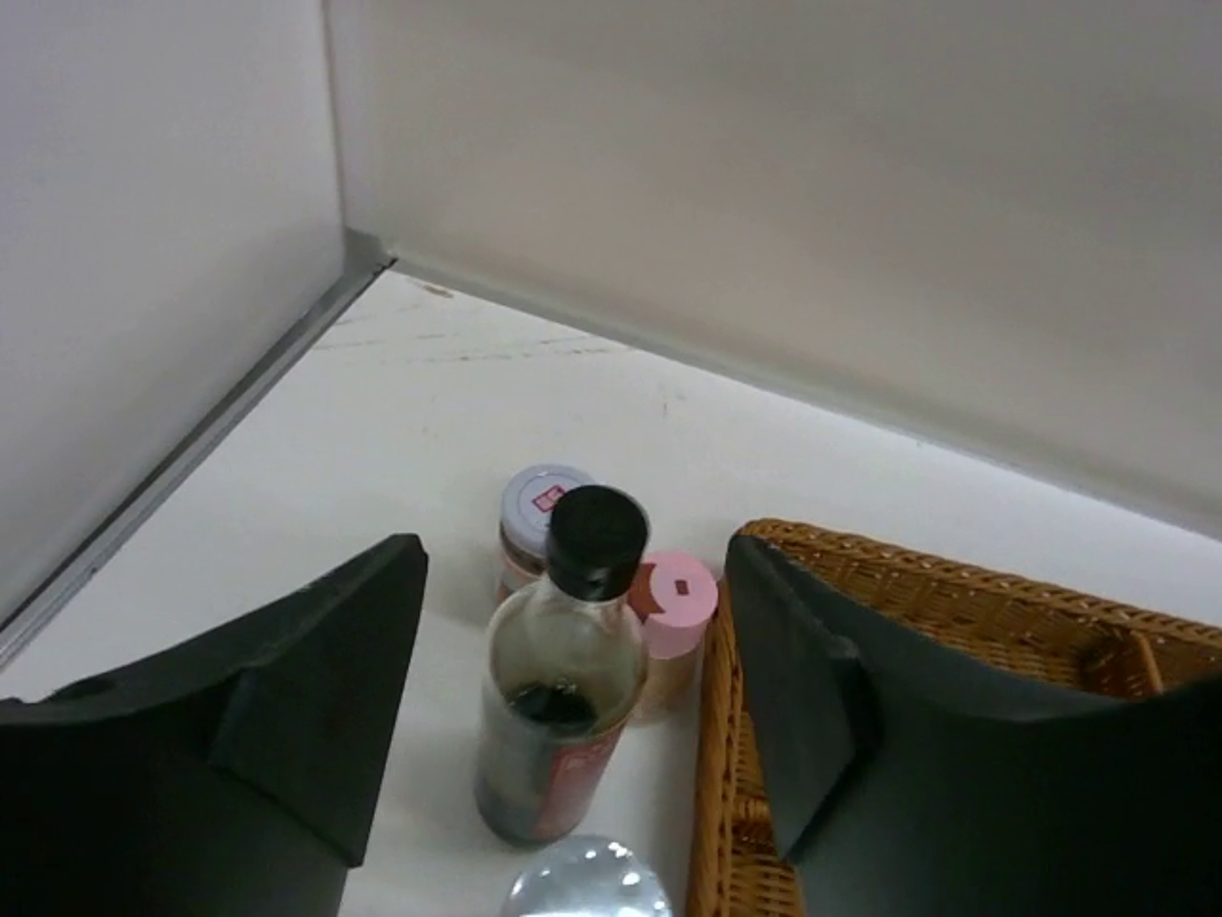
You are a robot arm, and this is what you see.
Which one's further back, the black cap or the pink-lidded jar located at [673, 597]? I think the pink-lidded jar.
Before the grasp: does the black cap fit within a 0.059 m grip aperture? Yes.
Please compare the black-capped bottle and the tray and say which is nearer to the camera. Should be the black-capped bottle.
